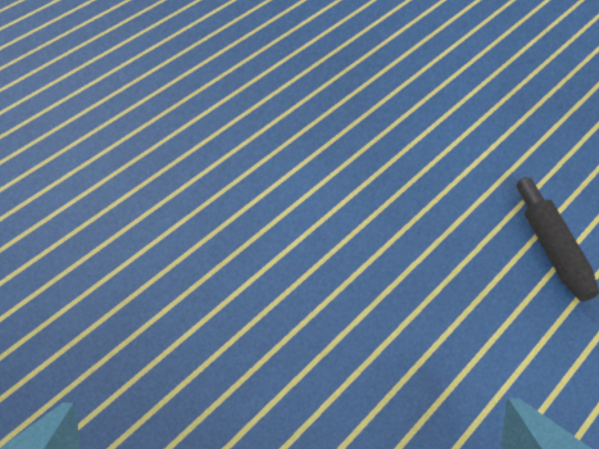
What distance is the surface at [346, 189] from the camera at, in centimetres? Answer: In camera coordinates, the surface at [346, 189] has a depth of 19.9 cm.
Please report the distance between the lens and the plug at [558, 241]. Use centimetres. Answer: The plug at [558, 241] sits 17.9 cm from the camera.
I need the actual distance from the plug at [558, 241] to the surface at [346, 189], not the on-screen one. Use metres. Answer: Taking depth into account, the plug at [558, 241] and the surface at [346, 189] are 0.066 m apart.
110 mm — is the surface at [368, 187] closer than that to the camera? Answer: no
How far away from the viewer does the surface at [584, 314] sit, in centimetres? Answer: The surface at [584, 314] appears at a camera distance of 17.5 cm.
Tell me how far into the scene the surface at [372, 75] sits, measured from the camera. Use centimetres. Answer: Along the camera's viewing axis, the surface at [372, 75] is 23.0 cm out.
